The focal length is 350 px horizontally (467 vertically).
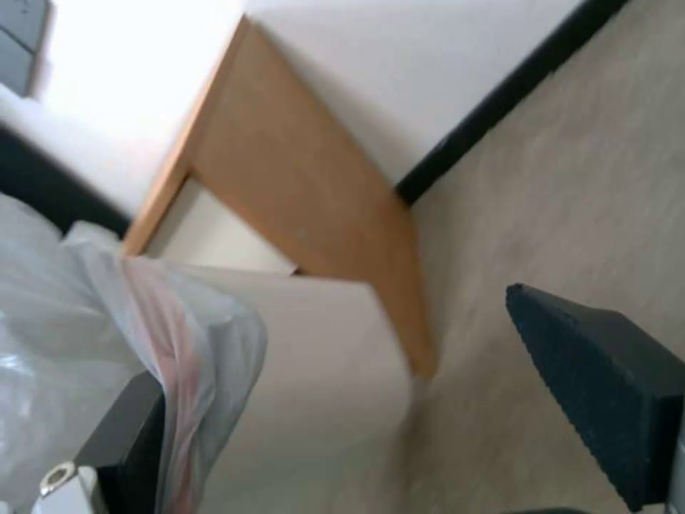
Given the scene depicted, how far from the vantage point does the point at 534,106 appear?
0.644 m

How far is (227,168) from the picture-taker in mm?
413

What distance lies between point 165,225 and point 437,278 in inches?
18.23

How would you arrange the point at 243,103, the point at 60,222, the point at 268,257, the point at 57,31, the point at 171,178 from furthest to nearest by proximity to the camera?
the point at 60,222, the point at 57,31, the point at 243,103, the point at 268,257, the point at 171,178

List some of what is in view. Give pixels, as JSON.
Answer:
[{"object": "trash can", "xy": [320, 385]}]

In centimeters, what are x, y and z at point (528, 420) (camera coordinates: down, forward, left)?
(15.2, 44.9, -23.8)

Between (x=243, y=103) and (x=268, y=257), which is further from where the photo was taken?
(x=243, y=103)

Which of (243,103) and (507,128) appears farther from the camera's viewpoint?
(507,128)

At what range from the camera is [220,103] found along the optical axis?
44.9 centimetres

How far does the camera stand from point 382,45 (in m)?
0.597

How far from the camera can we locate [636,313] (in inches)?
16.23

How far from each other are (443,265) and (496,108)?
245mm

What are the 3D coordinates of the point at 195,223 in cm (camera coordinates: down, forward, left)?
(-3.3, 38.4, 16.4)

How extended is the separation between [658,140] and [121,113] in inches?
34.76

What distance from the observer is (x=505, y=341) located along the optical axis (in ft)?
1.679

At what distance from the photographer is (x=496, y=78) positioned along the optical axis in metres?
0.626

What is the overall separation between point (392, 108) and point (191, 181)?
0.416m

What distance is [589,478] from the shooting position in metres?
0.385
